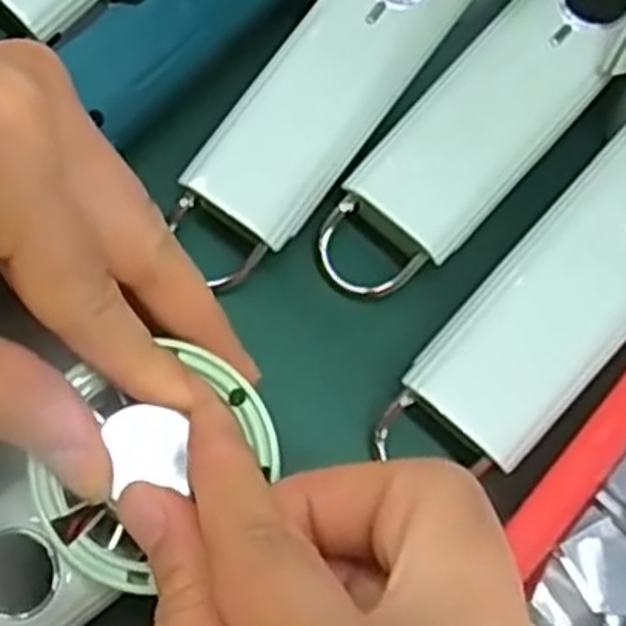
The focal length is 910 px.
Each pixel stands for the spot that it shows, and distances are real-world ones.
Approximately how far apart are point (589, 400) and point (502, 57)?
4.41 inches

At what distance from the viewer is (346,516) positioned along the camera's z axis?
0.672 feet

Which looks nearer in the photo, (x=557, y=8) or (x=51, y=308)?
(x=51, y=308)

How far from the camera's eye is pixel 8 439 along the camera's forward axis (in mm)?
206

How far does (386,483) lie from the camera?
0.671 feet

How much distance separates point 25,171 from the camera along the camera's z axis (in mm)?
178

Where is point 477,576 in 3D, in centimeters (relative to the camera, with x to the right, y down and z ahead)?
(2.9, 4.9, 18.1)

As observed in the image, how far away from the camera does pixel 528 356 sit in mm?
287

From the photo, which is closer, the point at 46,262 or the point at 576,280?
the point at 46,262

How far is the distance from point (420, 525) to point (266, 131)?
14.5 centimetres

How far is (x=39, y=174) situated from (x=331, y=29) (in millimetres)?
149

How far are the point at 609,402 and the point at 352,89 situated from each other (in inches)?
4.77

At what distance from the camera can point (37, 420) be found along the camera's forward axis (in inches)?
8.09

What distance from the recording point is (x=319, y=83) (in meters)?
0.295

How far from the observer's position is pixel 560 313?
289 millimetres

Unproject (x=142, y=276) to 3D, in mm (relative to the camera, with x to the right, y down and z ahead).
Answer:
(-44, -10, 229)

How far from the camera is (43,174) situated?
0.183 m

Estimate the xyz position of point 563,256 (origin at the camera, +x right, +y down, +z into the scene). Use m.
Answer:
(0.073, -0.018, 0.291)

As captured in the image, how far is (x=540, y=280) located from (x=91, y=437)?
0.147 metres

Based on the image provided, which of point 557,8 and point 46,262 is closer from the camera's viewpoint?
point 46,262

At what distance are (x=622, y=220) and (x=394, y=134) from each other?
73 millimetres
